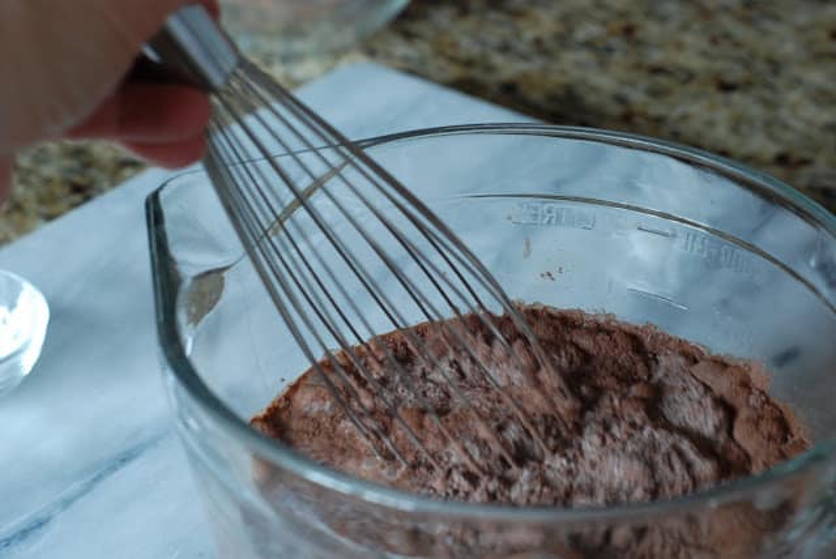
**In terms of distance to the camera, which is greater: the metal wire whisk or the bowl rim @ x=434, y=504?**
The metal wire whisk.

**Could you tell me the width of the metal wire whisk (cm)?**
5.3 centimetres.

